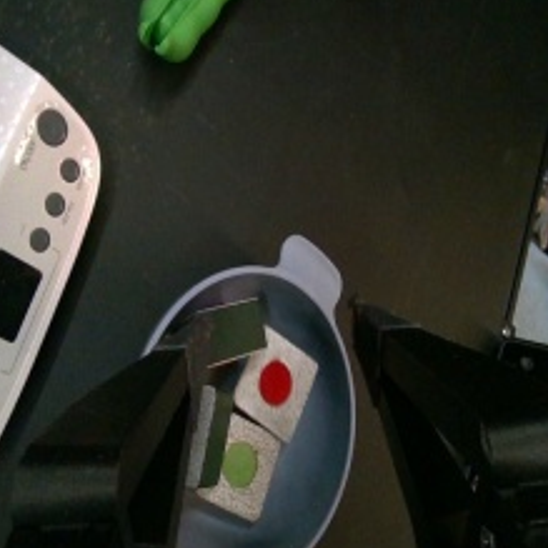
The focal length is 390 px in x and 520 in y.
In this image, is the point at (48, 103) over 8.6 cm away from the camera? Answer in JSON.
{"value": true}
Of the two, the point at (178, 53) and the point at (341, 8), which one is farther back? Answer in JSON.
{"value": "point at (341, 8)"}
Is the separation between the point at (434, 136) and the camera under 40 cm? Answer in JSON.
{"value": true}
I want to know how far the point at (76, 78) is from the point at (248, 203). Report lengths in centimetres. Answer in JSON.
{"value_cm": 9.8}
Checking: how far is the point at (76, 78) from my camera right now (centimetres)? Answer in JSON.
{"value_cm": 18.8}
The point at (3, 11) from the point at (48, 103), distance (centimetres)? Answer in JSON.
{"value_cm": 4.9}
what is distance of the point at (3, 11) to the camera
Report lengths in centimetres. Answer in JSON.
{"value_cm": 17.8}
